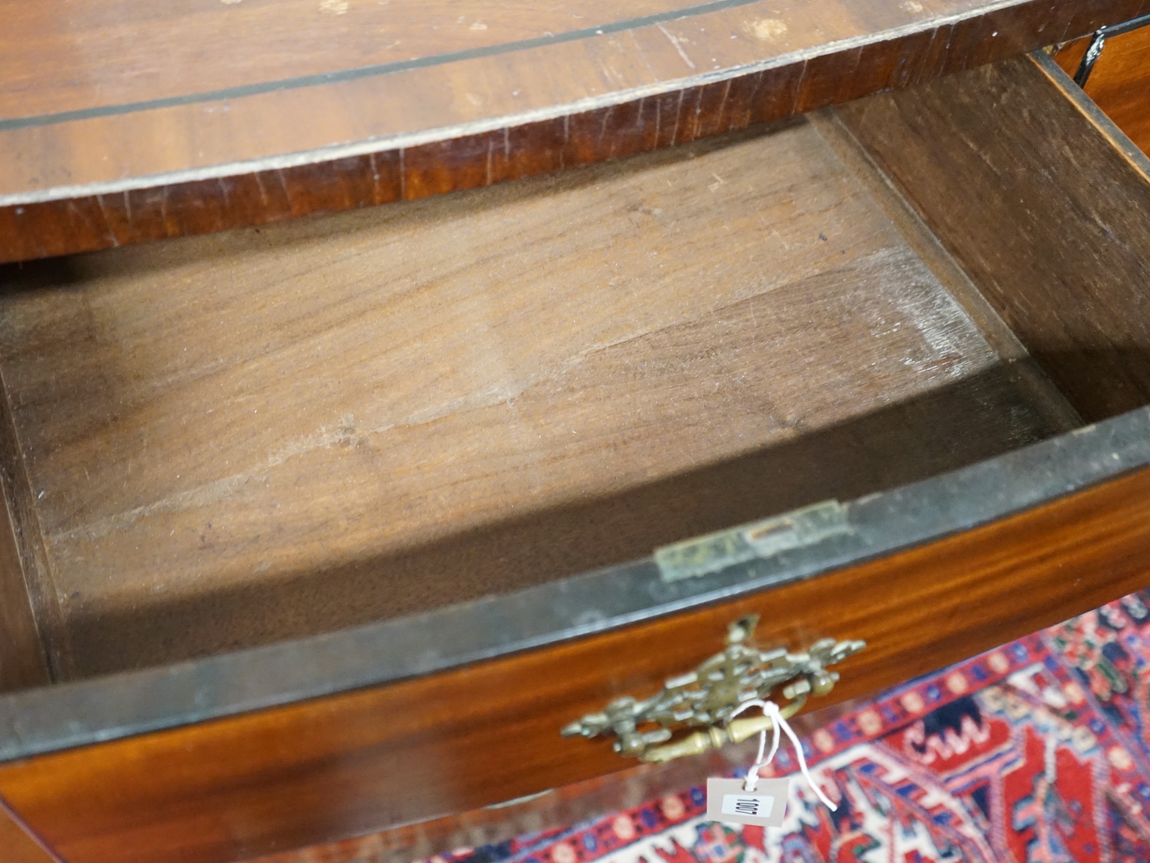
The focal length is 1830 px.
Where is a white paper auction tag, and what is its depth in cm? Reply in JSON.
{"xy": [746, 802], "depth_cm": 80.3}
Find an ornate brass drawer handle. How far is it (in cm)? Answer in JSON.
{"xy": [717, 698], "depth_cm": 70.7}
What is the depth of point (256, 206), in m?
0.69
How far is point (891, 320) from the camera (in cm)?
86.3
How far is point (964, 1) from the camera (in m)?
0.74
